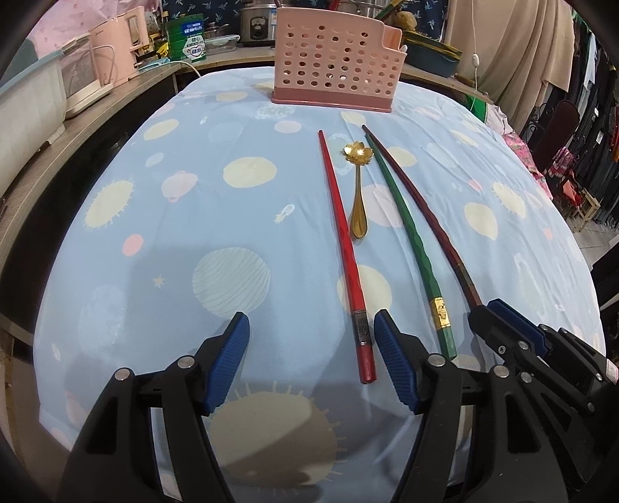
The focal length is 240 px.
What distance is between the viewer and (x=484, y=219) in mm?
186

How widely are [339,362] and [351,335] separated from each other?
0.66 inches

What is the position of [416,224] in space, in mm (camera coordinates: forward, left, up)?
(172, -82, 20)

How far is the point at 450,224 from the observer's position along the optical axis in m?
0.177

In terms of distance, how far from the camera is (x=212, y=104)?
27.7cm

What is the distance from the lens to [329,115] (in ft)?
0.869

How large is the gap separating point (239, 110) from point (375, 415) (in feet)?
1.119

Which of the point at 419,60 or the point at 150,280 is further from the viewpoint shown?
the point at 419,60

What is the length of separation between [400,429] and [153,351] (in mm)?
142

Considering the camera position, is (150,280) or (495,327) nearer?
(495,327)

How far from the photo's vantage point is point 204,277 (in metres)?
0.135

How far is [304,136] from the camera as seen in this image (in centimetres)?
23.2

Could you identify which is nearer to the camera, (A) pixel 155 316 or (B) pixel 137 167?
(A) pixel 155 316

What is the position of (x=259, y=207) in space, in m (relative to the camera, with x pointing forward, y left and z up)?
(0.170, 0.037, 0.032)

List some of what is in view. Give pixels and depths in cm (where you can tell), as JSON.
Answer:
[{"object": "wooden counter", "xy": [96, 115]}, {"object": "dark red chopstick", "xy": [433, 220], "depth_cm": 17.2}, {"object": "blue patterned cloth", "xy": [154, 231], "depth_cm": 15.1}, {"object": "green tin", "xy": [187, 39]}, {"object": "pink kettle", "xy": [119, 50]}, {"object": "gold flower-handled spoon", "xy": [357, 193], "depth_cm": 18.7}]

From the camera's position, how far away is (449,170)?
0.224m

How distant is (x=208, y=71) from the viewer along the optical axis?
1.675ft

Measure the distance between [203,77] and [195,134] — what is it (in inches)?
12.69
